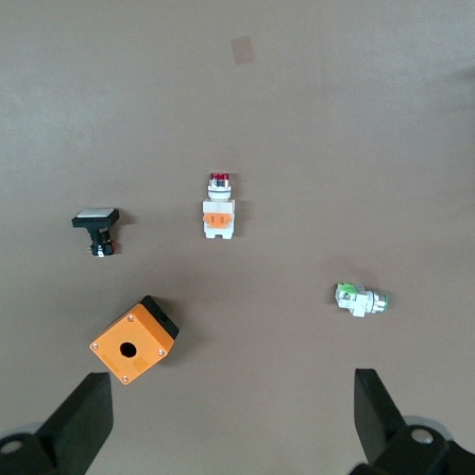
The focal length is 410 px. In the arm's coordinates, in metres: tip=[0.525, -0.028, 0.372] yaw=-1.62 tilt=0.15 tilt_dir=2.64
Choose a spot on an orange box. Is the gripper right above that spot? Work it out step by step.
Orange box: at (138, 339)
Where the gripper would land: (273, 206)
Offset right in the image: about -0.169 m
Offset up in the image: about -0.156 m
Image right, in the arm's axes = (cos(yaw), sin(yaw)) = (cos(-1.62), sin(-1.62)) = (-0.049, -0.999)
Image up, in the arm's axes = (-sin(yaw), cos(yaw)) = (0.999, -0.049)
Move = offset right * image right + offset up * image up = -0.169 * (-0.049, -0.999) + (-0.156) * (0.999, -0.049) = (-0.148, 0.176) m
New position = tip + move = (0.525, -0.028) + (-0.148, 0.176) = (0.377, 0.148) m
Distance to move = sqrt((-0.148)^2 + 0.176^2) = 0.230 m
Lined up (within 0.02 m)? 0.230 >= 0.02, so no
